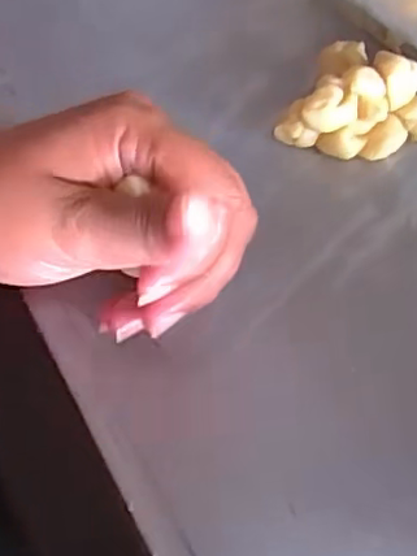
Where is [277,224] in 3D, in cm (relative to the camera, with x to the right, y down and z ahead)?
(3.1, -2.4, 33.3)

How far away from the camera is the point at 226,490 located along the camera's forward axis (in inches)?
11.38

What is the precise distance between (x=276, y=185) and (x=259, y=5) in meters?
0.11

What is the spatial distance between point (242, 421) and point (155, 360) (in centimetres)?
4.4

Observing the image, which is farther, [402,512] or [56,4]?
[56,4]

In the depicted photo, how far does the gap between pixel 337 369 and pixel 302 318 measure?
0.03 meters

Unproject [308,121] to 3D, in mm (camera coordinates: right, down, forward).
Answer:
(45, -70, 329)

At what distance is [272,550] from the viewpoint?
0.919ft

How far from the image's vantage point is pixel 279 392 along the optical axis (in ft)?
1.00

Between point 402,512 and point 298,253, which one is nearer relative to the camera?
point 402,512

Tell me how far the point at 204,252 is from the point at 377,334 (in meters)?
0.10

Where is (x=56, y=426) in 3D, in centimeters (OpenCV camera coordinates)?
(-6.4, 6.3, 33.6)

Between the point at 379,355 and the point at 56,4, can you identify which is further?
the point at 56,4

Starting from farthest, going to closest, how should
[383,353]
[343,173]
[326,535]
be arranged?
[343,173] → [383,353] → [326,535]

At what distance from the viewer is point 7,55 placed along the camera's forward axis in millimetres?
381

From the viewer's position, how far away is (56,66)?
1.235 ft

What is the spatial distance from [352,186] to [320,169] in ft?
0.06

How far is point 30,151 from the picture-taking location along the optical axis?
253 mm

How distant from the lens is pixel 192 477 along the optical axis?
11.44 inches

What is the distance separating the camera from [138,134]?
0.26 m

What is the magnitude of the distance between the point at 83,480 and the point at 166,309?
106 mm

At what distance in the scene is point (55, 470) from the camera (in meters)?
0.34

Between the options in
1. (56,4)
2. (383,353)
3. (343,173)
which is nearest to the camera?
(383,353)
